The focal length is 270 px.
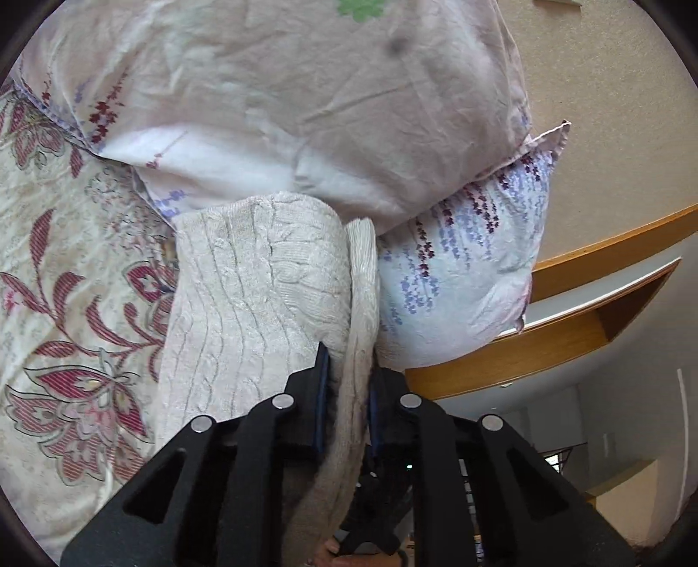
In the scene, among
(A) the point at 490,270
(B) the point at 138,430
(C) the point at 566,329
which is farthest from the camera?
(C) the point at 566,329

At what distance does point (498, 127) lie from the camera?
0.528 feet

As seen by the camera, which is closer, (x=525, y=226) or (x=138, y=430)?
(x=138, y=430)

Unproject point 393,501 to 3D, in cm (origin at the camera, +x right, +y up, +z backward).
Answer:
(3.3, -16.0, -14.8)

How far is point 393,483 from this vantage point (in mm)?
154

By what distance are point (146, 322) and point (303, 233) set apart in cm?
13.3

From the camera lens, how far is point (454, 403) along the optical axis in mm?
1856

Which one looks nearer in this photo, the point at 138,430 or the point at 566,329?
the point at 138,430

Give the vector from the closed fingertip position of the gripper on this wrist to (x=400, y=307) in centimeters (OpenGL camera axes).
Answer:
(6.6, 0.7, -19.8)

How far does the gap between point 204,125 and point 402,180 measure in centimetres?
12.9

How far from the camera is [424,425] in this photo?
0.212 ft

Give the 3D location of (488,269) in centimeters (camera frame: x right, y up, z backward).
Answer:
(18.2, 2.0, -31.5)

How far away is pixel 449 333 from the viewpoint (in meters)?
0.381

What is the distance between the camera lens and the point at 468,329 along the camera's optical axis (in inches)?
15.19

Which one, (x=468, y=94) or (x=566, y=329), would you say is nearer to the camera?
(x=468, y=94)

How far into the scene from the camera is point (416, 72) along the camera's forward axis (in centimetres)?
10.6

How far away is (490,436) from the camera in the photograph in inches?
2.26

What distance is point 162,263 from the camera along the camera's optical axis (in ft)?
0.559

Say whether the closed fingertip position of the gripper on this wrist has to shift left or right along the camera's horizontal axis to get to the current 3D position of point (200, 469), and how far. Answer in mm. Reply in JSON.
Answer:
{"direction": "left", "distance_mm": 36}

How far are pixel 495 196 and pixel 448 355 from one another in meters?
0.289

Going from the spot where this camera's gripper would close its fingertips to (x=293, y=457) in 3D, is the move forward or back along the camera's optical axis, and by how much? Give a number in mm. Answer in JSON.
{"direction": "back", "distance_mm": 66}

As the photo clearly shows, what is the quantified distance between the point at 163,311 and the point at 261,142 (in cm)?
14.0

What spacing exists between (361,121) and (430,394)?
181.0 cm

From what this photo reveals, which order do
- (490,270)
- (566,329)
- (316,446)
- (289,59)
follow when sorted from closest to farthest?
(316,446), (289,59), (490,270), (566,329)

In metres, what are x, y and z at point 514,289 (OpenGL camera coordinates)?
(0.263, -0.008, -0.364)

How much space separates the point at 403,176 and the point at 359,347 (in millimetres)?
120

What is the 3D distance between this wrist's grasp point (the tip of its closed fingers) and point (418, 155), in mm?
130
